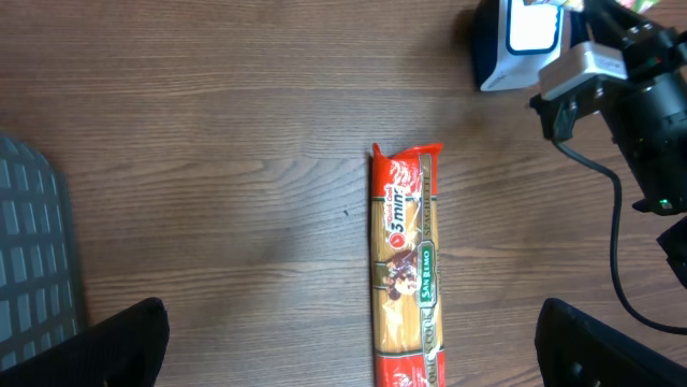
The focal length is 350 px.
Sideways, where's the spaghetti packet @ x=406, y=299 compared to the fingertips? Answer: 2.8 in to the right
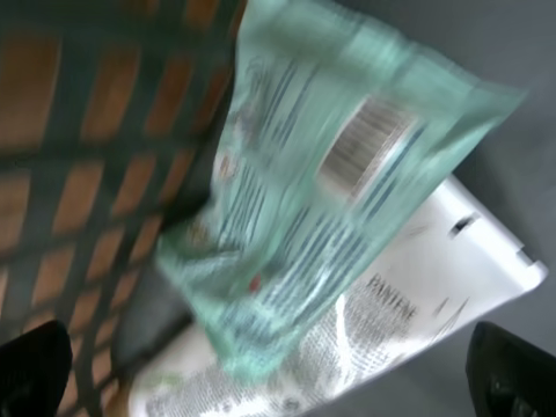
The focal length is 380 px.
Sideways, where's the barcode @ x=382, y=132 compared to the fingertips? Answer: 1.3 in to the right
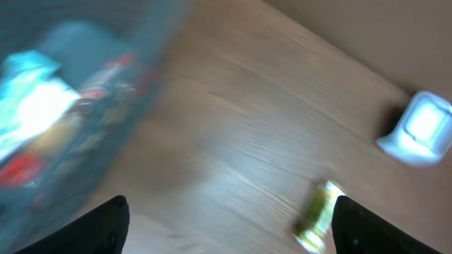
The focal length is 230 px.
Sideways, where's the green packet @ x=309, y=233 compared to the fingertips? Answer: 6.1 in to the right
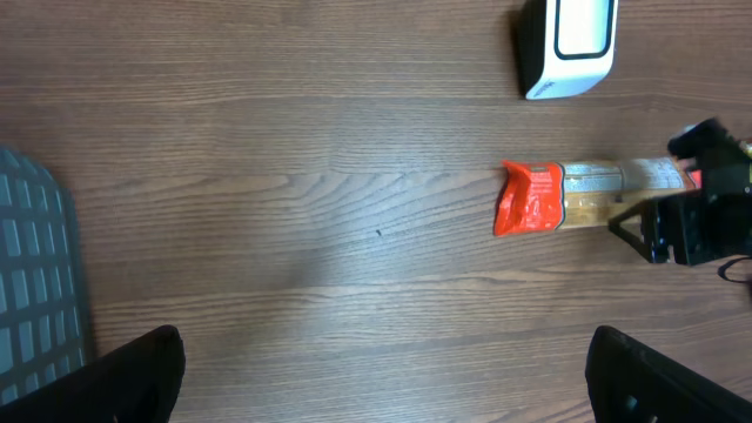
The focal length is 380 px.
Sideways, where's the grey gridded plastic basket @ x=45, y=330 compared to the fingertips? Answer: 9.8 in to the left
